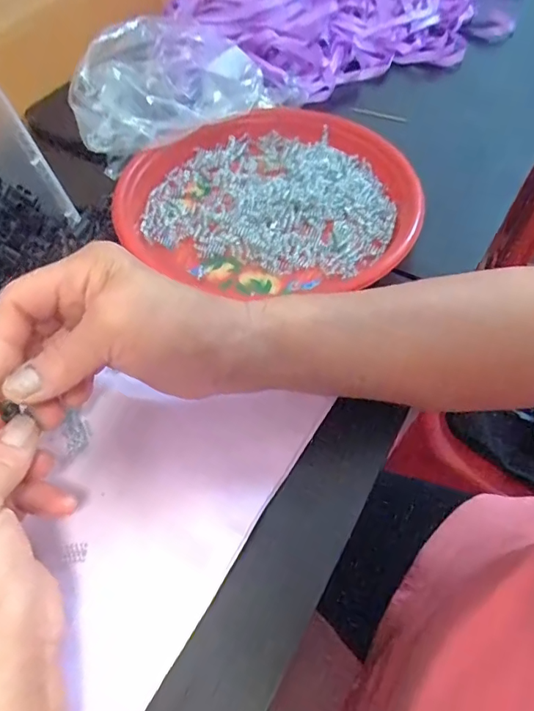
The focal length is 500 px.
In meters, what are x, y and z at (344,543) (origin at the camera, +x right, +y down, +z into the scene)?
(0.082, 0.200, 0.527)

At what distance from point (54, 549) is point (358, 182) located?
1.145ft

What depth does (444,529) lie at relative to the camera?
424 millimetres

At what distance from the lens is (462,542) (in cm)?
40.6

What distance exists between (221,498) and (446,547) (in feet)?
0.76

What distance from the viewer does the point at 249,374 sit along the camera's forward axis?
0.843 ft

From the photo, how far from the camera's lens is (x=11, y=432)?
9.17 inches

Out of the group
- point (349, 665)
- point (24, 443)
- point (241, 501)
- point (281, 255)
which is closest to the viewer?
point (24, 443)

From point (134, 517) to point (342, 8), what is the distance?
0.57 meters

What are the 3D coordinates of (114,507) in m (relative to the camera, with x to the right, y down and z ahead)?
(-0.087, 0.087, 0.285)

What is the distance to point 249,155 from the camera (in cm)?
45.2

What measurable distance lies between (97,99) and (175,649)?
1.311 ft

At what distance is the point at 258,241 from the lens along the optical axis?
1.265 feet

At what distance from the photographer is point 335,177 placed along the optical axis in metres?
0.42

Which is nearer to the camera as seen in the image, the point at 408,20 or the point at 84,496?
the point at 84,496

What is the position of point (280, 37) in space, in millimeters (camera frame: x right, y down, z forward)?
(13, -311, 484)

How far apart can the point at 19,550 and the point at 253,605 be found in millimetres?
361

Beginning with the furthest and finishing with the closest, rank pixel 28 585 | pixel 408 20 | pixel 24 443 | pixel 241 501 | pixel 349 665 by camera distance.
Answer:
pixel 408 20
pixel 349 665
pixel 241 501
pixel 24 443
pixel 28 585

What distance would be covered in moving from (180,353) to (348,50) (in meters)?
0.46

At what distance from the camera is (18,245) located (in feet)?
1.21

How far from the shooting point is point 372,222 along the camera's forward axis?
39.5 centimetres

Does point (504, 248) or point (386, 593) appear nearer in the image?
point (386, 593)
